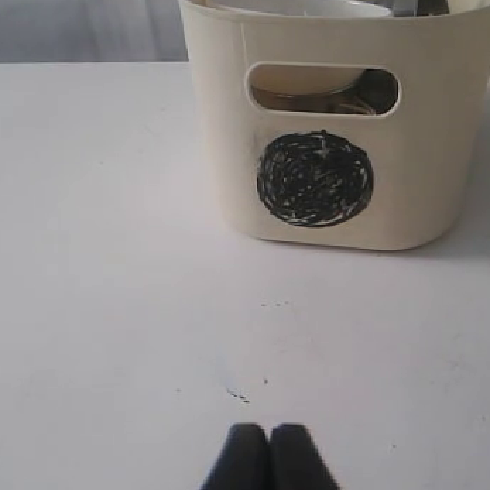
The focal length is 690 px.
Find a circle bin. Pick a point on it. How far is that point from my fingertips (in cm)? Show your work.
Where the fingertips would meet: pixel (268, 474), depth ≈ 12.0 cm
Circle bin: pixel (376, 182), depth ≈ 38.4 cm
Ahead = object depth − fingertip depth = 38.4 − 12.0 = 26.4 cm
Right of the fingertips ≈ 6.3 cm
Down from the fingertips ≈ -9.1 cm
Total distance = √(ahead² + right² + down²) = √(26.4² + 6.3² + (-9.1)²) = 28.6 cm
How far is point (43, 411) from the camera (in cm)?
33.3
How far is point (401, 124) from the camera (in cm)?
35.7
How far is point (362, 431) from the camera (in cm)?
31.4
